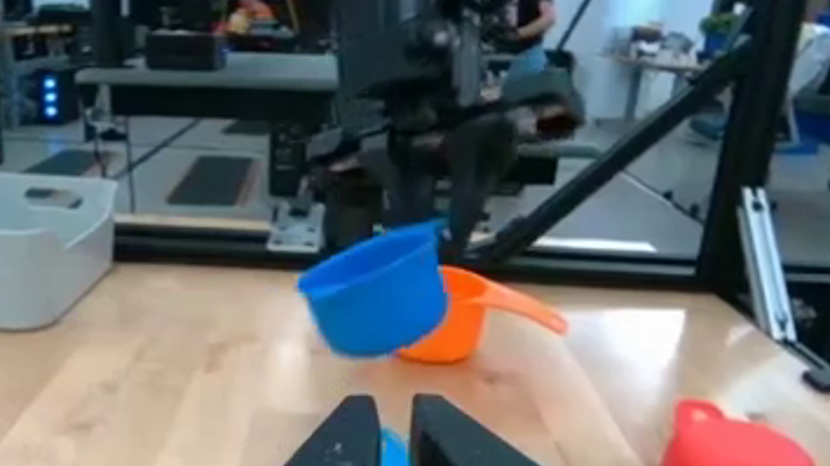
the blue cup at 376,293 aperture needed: 7.1 cm
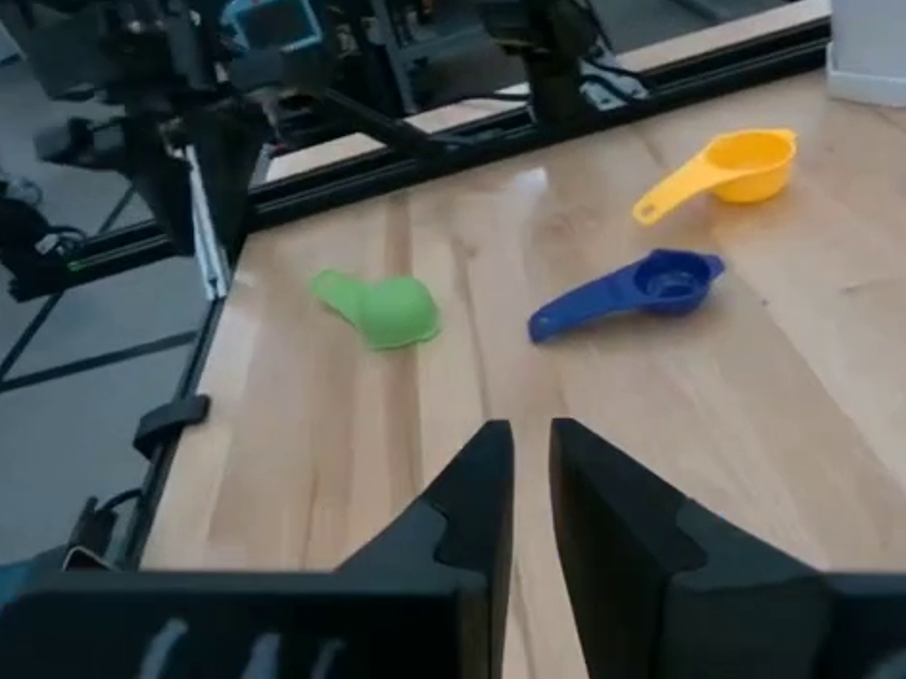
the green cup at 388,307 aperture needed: 4.8 cm
